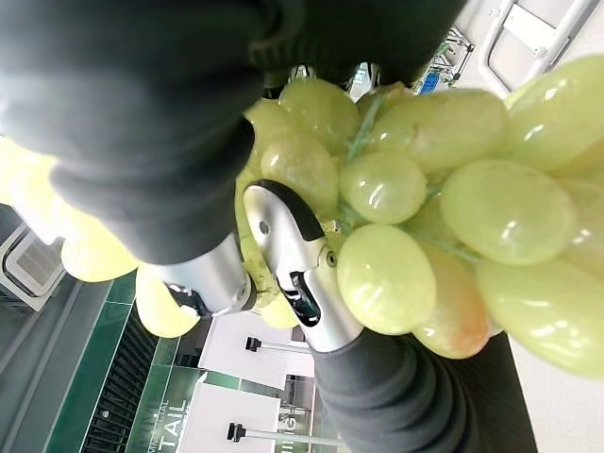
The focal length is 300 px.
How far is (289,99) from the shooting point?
0.103 meters

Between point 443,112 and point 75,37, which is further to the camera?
point 443,112

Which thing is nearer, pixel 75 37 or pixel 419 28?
pixel 75 37

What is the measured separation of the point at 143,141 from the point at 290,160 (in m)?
0.051

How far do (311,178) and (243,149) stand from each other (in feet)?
0.105

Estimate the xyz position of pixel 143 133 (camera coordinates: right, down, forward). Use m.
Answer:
(-0.025, -0.019, 0.052)

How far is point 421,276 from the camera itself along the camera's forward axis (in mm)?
83

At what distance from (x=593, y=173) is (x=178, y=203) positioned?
4.27 inches

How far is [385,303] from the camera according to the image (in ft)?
0.266

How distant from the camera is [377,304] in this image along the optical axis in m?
0.082

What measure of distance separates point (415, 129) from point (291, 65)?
0.041 meters

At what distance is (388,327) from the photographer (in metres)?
0.084

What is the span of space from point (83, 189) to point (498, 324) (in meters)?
0.116

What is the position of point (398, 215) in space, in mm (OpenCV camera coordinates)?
(33, -8, 90)

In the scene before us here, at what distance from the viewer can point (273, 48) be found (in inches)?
2.45

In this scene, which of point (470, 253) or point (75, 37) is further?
point (470, 253)

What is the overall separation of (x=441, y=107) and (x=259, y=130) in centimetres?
5.7

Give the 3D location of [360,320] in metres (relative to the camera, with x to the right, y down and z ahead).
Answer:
(0.022, 0.023, 0.088)

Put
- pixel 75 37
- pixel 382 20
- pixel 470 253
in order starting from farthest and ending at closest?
pixel 470 253
pixel 382 20
pixel 75 37

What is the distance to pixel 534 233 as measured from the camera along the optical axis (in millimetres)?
74

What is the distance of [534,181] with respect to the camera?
76 mm

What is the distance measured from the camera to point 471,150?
86 mm

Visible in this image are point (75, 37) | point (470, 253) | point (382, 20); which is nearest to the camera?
point (75, 37)
